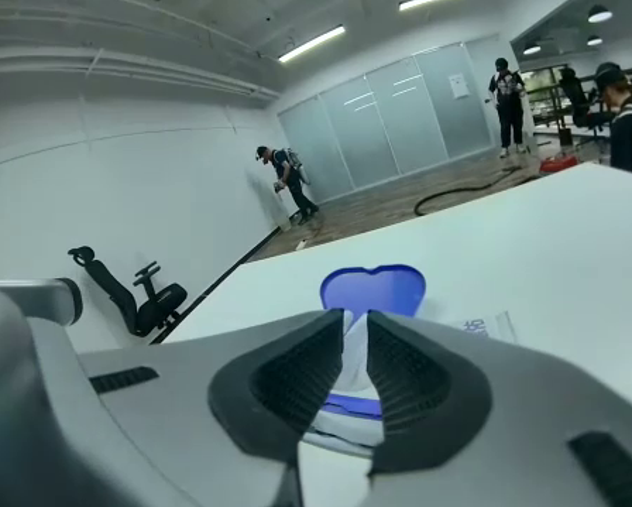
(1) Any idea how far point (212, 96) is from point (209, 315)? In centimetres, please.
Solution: Approximately 406.7 centimetres.
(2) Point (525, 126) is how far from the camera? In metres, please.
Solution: Approximately 2.523 metres.
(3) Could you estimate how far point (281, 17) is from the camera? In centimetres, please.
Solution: Approximately 231.3 centimetres.
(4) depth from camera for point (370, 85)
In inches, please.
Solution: Approximately 129.4 inches.
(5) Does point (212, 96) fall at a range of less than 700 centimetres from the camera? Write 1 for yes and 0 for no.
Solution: 1
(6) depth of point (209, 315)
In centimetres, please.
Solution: Approximately 40.6 centimetres.
